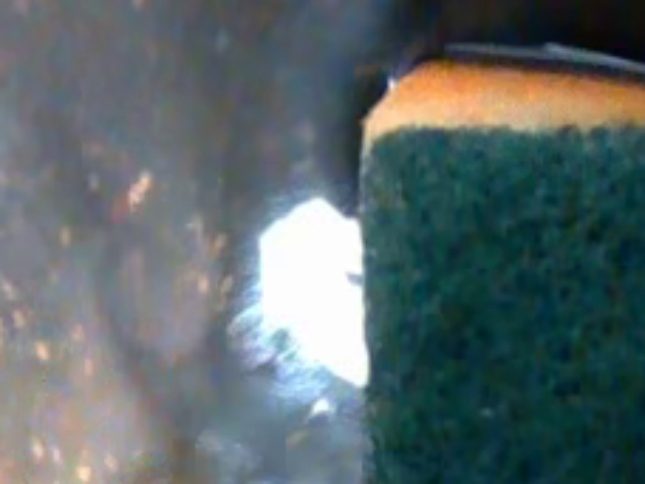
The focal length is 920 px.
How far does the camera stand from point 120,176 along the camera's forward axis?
97 mm

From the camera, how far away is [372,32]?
8.3cm

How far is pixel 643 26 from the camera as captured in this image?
0.245ft

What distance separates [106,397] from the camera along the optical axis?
0.351 ft

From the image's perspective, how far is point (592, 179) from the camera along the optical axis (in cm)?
6.2

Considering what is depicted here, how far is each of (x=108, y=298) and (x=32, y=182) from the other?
0.01 meters

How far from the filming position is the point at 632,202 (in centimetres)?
6.2

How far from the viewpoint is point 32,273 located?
0.10 m

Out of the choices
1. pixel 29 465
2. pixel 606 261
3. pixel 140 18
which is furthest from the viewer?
pixel 29 465

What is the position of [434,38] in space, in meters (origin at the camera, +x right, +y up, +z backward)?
(0.010, 0.018, -0.081)

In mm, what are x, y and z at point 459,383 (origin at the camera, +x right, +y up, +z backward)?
(10, -11, -70)

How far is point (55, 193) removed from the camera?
0.10m

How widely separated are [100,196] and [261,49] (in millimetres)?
23

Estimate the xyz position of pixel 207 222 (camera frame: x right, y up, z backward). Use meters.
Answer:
(-0.010, 0.002, -0.095)

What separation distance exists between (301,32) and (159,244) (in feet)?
0.09

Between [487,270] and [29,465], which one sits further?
[29,465]

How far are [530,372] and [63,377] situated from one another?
59 millimetres

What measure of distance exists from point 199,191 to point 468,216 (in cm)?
3.6

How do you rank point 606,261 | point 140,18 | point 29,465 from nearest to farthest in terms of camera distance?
point 606,261 < point 140,18 < point 29,465

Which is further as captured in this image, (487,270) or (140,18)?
(140,18)

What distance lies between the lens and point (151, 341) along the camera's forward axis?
103mm

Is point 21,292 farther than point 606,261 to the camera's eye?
Yes
